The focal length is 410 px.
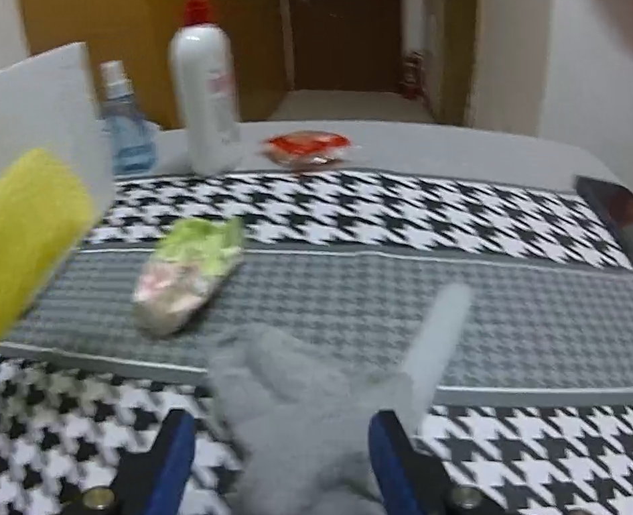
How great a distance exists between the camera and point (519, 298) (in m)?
0.235

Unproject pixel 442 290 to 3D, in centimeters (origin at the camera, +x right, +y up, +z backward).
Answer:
(7.3, -1.7, -23.0)

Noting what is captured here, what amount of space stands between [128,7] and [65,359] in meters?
1.420

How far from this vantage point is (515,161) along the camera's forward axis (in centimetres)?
41.4

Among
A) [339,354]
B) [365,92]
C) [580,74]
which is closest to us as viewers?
[339,354]

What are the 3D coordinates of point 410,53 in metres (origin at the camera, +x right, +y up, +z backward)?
(0.861, 1.842, -3.312)

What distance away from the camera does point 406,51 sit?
133.09 inches

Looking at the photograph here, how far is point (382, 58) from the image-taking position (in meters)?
3.450

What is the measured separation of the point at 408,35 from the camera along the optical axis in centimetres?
328.2

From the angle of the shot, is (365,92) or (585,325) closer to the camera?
(585,325)

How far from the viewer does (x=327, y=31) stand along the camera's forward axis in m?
3.354

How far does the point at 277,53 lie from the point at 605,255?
333.5cm

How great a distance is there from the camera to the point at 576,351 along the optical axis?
0.199 metres

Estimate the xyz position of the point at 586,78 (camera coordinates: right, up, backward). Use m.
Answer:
(0.861, 0.595, -1.010)

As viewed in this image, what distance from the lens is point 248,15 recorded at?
2273 mm

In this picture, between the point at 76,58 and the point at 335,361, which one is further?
the point at 76,58

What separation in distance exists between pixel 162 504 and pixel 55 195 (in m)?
0.119

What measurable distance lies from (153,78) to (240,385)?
4.764ft

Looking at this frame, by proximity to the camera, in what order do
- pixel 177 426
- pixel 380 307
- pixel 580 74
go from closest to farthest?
pixel 177 426 → pixel 380 307 → pixel 580 74

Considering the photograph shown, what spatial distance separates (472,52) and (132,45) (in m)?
2.073

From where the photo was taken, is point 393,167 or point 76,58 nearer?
point 76,58

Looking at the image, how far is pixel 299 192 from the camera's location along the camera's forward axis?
0.349m

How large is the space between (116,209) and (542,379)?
1.184 feet
